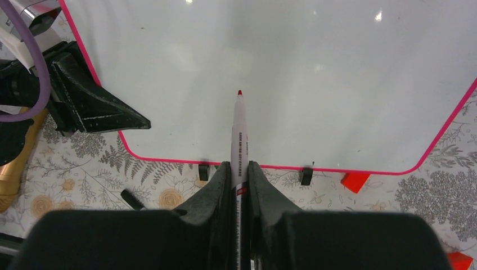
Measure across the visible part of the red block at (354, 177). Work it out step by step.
Real size ≈ 2.8 cm
Endpoints: (348, 173), (363, 184)
Size in the image = sqrt((363 - 348)^2 + (184 - 173)^2) = 19 px
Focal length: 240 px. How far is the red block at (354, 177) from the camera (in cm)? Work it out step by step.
Depth = focal length * real size / size in the image = 240 * 2.8 / 19 = 35.4 cm
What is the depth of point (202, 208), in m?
0.078
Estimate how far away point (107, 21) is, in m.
0.238
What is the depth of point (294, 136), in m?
0.311
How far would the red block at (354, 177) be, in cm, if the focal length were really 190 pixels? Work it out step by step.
Depth = focal length * real size / size in the image = 190 * 2.8 / 19 = 28.0 cm
